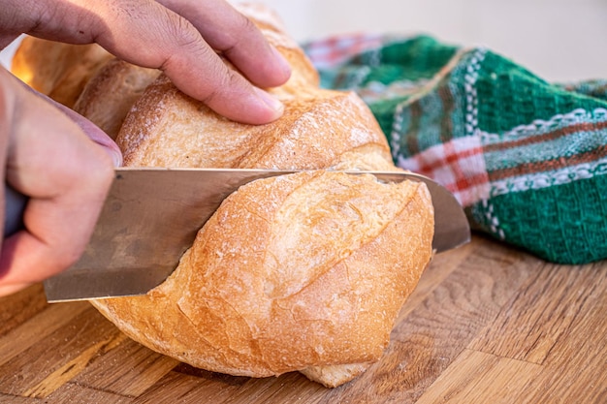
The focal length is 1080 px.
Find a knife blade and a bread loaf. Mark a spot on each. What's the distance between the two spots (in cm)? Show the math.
Knife blade: pixel (180, 223), depth ≈ 44.4 cm
Bread loaf: pixel (274, 229), depth ≈ 43.7 cm
Offset in the image plane ≈ 3.9 cm
Depth offset = 44.4 - 43.7 = 0.7 cm
Total distance = √(offset in the image plane² + depth offset²) = √(3.9² + 0.7²) = 4.0 cm
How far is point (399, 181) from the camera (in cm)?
48.6
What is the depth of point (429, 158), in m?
0.611
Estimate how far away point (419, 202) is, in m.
0.482
